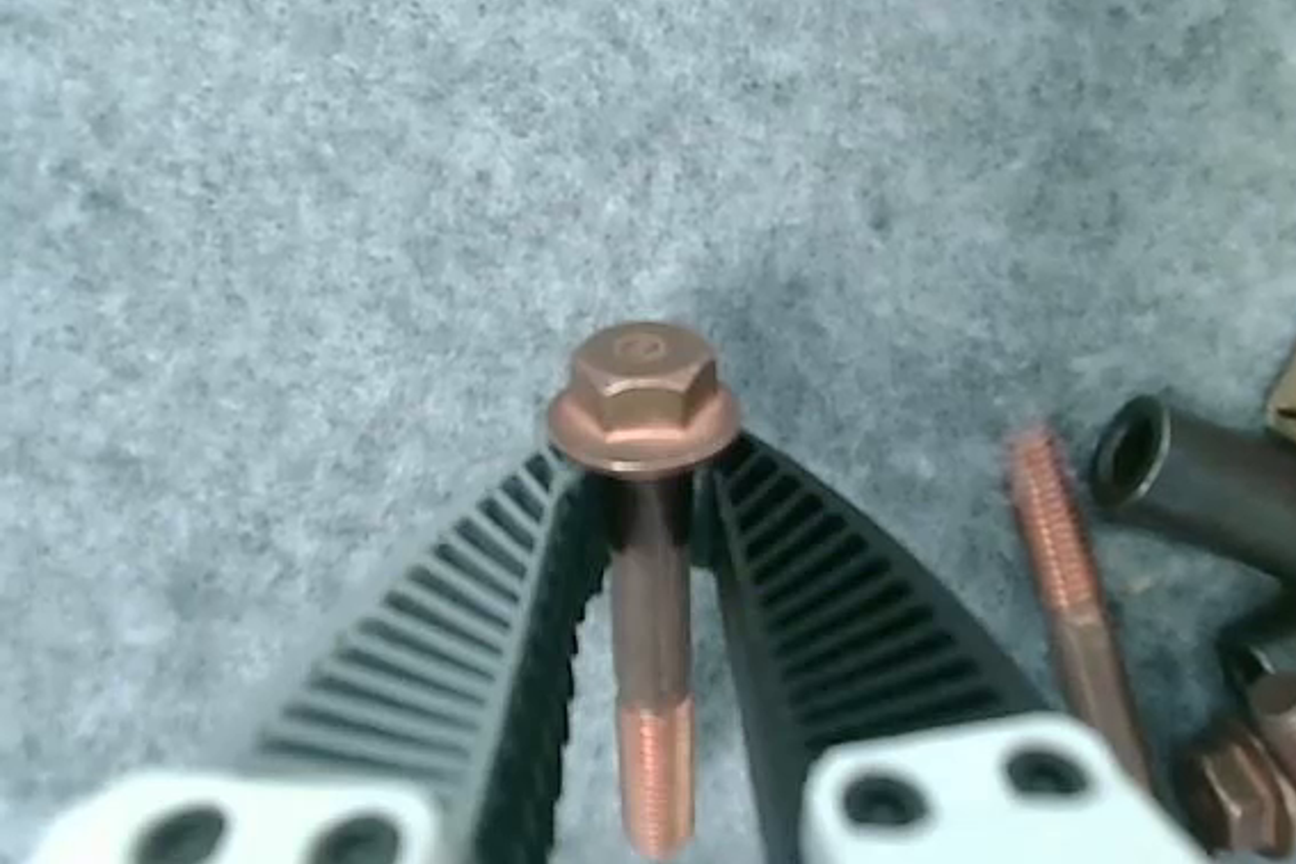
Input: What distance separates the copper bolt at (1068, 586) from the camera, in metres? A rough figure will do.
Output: 0.15 m
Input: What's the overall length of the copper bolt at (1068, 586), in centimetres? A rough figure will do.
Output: 5 cm
